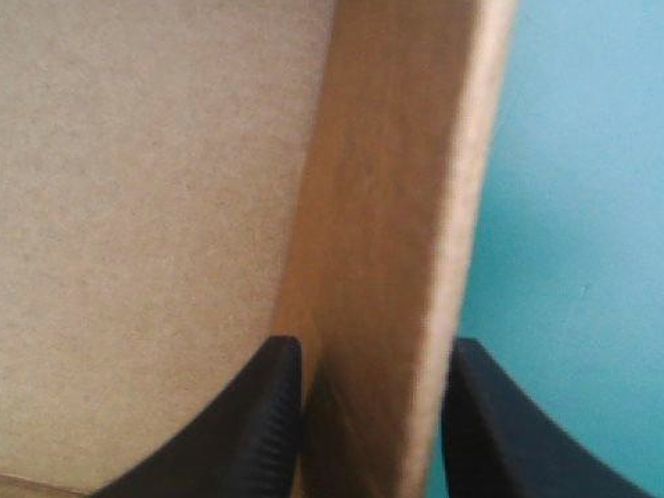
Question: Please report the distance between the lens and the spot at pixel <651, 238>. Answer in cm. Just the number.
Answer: 16.9

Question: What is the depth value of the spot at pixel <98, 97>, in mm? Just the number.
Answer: 173

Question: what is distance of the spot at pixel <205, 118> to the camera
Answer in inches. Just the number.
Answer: 6.7

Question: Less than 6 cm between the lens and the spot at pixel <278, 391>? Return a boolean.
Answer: false

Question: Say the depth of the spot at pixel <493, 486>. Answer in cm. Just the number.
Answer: 8.5

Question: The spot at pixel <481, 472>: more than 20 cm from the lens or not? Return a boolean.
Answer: false

